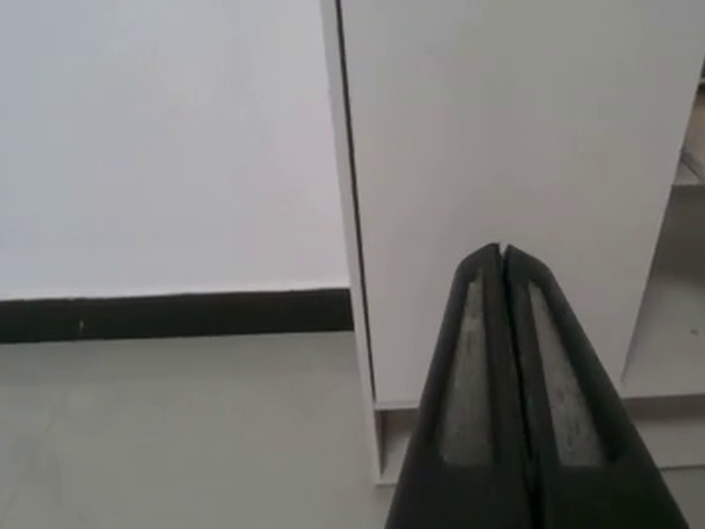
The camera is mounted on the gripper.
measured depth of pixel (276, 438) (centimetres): 73.8
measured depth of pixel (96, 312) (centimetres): 85.2
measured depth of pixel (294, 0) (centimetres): 62.5
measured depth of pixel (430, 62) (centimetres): 38.3
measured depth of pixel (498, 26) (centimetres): 37.0
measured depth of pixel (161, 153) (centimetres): 72.7
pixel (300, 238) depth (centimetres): 78.5
